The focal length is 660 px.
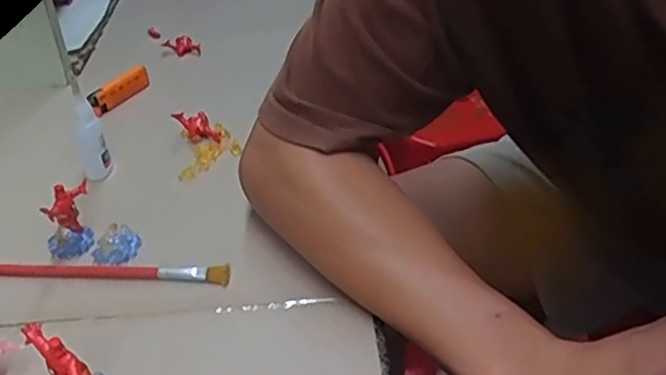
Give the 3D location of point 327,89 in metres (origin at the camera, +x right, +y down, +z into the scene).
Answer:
(-0.004, -0.065, 0.438)

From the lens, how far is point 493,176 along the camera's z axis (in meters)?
0.67

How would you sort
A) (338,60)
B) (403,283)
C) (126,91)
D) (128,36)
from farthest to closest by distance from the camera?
(128,36) > (126,91) > (338,60) > (403,283)

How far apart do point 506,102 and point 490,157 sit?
0.19 meters

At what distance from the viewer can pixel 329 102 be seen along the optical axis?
0.44 metres

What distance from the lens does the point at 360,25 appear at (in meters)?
0.42

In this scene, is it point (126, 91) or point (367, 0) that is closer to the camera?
point (367, 0)

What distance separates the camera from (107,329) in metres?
0.41

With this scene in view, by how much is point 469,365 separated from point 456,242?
13.91 inches

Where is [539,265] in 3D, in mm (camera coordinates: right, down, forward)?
(204, 77, 651)

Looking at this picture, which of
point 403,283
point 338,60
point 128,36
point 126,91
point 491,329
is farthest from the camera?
point 128,36

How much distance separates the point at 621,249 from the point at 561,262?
2.69 inches

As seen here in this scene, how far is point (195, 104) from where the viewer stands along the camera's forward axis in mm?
777

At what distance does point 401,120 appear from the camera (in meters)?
0.45

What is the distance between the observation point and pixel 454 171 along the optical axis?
65.1cm

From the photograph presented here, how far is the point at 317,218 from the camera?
16.20 inches

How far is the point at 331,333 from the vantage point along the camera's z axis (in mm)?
392

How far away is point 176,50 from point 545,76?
1.570 feet

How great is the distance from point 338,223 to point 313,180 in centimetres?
3.2

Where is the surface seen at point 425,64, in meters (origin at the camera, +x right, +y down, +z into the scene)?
(0.062, -0.083, 0.443)

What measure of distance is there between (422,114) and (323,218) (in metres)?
0.11

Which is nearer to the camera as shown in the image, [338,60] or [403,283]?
[403,283]

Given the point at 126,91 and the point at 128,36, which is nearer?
the point at 126,91
